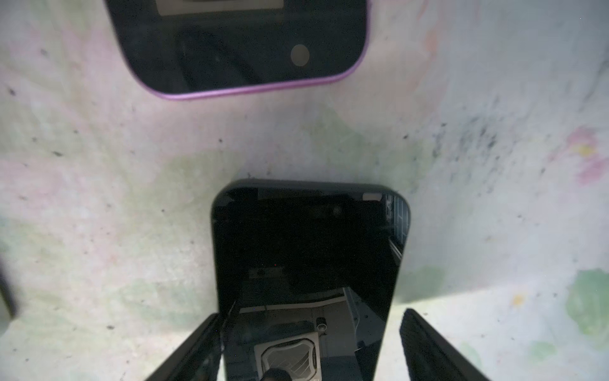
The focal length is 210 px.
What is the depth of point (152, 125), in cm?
7.1
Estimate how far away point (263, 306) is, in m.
0.09
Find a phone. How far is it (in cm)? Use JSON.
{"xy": [199, 48], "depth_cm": 6.1}
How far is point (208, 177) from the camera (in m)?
0.08
